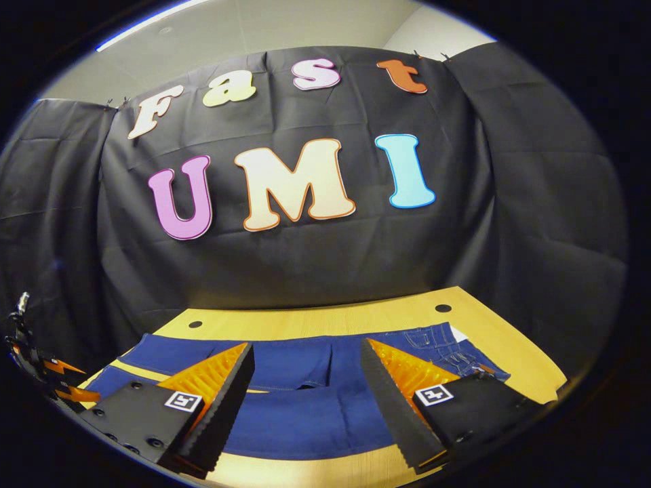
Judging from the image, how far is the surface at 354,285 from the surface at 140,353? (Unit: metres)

around 0.79 m

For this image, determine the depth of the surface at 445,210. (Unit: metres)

around 0.72 m

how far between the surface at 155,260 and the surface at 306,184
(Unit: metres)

around 0.67 m

